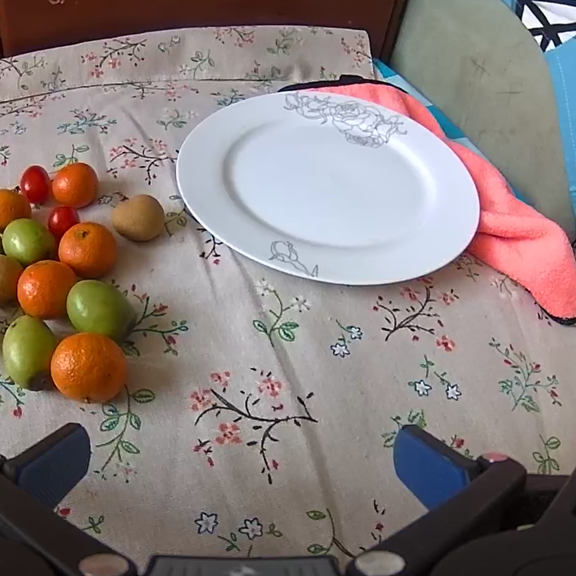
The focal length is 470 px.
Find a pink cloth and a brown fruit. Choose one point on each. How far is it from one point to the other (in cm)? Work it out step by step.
Pink cloth: pixel (524, 248), depth ≈ 26.9 cm
Brown fruit: pixel (137, 218), depth ≈ 24.7 cm
Difference in the image plane ≈ 24.4 cm
Depth difference = 26.9 - 24.7 = 2.2 cm
Straight-line distance = sqrt(difference in the image plane^2 + depth difference^2) = sqrt(24.4^2 + 2.2^2) = 24.5 cm
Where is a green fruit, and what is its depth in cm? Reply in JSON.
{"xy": [28, 350], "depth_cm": 19.2}
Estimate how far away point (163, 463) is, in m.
0.19
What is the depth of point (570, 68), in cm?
26.7
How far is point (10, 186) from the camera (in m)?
0.29
